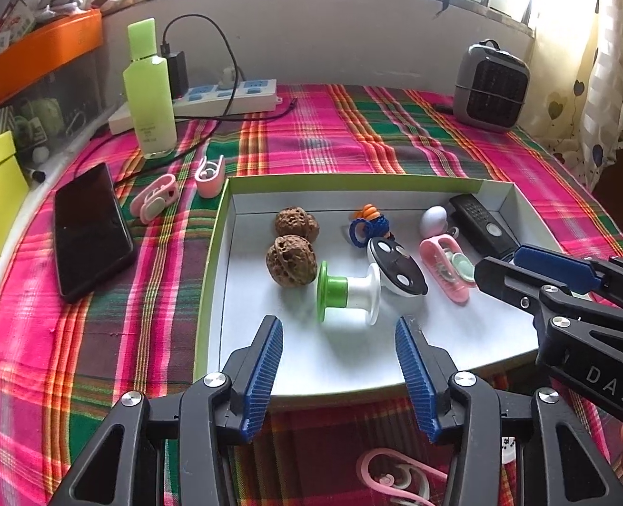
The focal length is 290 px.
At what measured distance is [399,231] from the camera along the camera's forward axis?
21.4 cm

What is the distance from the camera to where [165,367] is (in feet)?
0.472

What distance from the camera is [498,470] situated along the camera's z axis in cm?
3.9

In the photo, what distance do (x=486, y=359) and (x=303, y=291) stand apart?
0.122 meters

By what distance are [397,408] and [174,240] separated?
186 millimetres

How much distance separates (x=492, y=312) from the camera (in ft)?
0.552

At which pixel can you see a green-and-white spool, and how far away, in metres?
(348,292), 0.150 metres

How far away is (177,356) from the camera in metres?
0.148

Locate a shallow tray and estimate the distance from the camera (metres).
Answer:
(215, 258), 0.161 metres

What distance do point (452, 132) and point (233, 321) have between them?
1.214ft

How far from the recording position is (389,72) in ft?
1.643

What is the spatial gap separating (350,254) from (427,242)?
53mm

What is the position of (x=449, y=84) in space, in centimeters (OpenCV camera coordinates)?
(29.9, -37.9, 52.3)

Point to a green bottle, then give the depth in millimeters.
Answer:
[148,92], 230 millimeters

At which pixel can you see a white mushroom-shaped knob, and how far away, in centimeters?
(434,218), 19.3 centimeters

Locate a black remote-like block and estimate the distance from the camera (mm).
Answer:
(481, 229), 187 mm

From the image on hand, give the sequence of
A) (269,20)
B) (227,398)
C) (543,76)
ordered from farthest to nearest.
(543,76), (269,20), (227,398)

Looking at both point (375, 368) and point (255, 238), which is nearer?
point (375, 368)

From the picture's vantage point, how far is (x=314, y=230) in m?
0.189

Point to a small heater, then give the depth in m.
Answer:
[491,92], 0.320 m

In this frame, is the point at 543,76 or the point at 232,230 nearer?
the point at 232,230

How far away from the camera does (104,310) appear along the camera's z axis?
0.163 metres

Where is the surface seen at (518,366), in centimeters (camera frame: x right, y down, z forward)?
(13.0, 7.4, 14.2)
